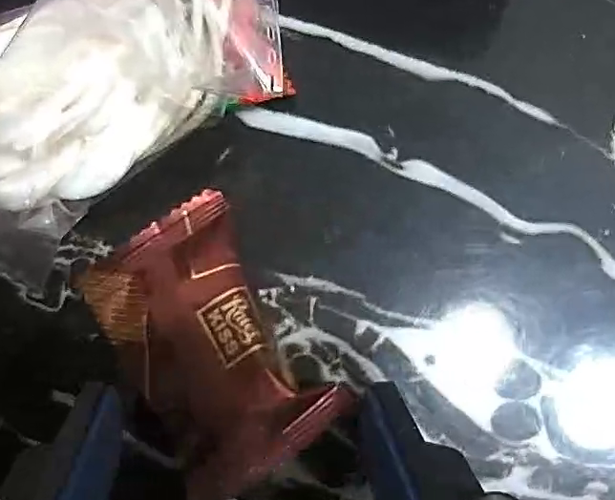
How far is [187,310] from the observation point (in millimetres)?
124

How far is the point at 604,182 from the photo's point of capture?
0.138 m

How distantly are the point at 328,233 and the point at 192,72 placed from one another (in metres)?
0.049

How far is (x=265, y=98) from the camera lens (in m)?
0.145

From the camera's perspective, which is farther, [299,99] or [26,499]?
[299,99]

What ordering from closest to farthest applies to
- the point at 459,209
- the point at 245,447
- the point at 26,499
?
the point at 26,499 → the point at 245,447 → the point at 459,209

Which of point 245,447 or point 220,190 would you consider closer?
point 245,447

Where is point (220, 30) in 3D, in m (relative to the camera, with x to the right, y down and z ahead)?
(-0.019, -0.051, 0.128)

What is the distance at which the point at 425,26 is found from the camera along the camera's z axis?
0.151 m

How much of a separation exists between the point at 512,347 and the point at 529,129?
0.055 metres

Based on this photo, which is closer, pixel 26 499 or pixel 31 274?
pixel 26 499

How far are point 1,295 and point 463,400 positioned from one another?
0.119m

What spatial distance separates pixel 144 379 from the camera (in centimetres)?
12.7

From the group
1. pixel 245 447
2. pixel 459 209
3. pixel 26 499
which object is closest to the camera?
pixel 26 499

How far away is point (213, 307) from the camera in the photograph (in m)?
0.124

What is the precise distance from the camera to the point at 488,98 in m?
0.145

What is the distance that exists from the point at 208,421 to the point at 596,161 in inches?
4.51

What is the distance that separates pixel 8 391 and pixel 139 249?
55mm

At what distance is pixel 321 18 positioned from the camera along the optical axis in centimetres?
15.3

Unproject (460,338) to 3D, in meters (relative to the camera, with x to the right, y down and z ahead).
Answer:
(0.036, 0.020, 0.132)

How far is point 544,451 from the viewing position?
0.124 metres

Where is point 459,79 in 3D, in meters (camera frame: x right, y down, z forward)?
(0.041, -0.044, 0.147)

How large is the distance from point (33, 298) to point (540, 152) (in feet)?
0.443
